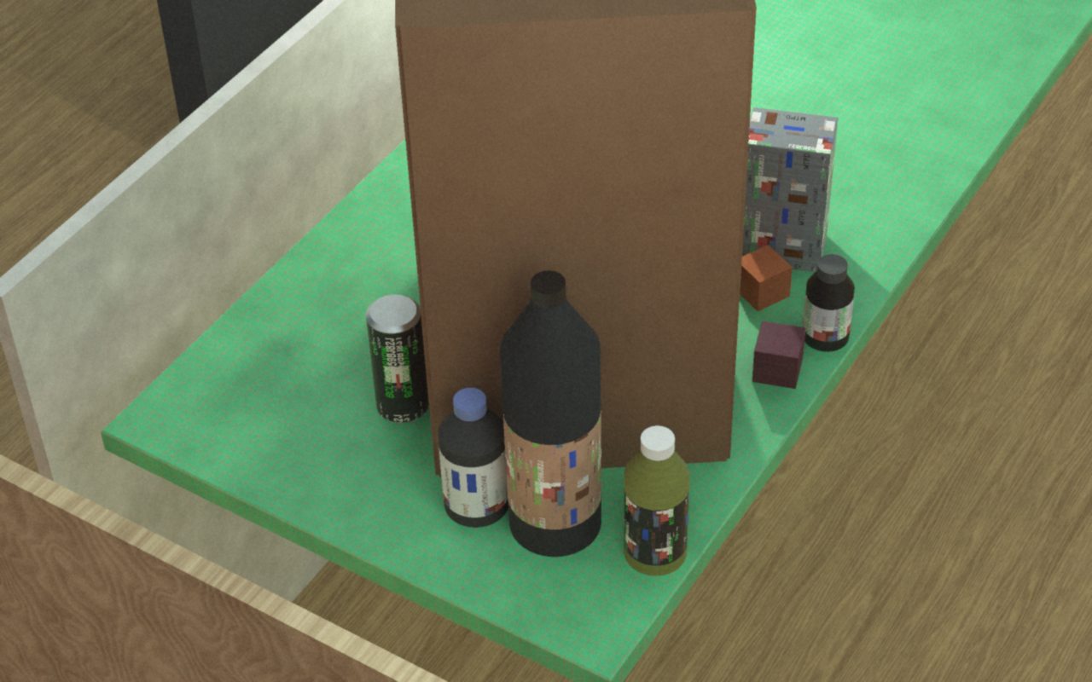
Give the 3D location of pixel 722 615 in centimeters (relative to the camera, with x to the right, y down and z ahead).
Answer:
(23.0, 35.9, 273.0)

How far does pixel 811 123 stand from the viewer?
2.145 metres

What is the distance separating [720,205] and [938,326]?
4.505 feet

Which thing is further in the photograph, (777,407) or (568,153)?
(777,407)

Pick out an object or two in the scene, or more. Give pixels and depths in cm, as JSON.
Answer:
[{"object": "cube", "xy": [764, 278], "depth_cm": 215.9}]

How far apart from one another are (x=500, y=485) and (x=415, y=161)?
361 millimetres

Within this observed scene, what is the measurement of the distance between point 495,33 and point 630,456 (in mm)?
522

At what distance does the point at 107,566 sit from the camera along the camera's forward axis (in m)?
1.808

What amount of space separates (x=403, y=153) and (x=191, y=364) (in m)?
0.392

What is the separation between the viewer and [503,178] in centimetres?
176.8

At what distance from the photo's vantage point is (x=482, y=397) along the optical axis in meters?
1.906

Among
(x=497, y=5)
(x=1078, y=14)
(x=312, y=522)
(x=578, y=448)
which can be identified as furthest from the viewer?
(x=1078, y=14)

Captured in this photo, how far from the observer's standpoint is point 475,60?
1679 mm

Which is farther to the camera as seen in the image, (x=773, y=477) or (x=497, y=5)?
(x=773, y=477)

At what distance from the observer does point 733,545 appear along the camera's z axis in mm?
2814

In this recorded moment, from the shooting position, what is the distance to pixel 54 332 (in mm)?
2094

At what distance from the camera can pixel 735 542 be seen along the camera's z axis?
110.90 inches

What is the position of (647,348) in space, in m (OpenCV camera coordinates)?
(0.093, 0.007, 1.920)
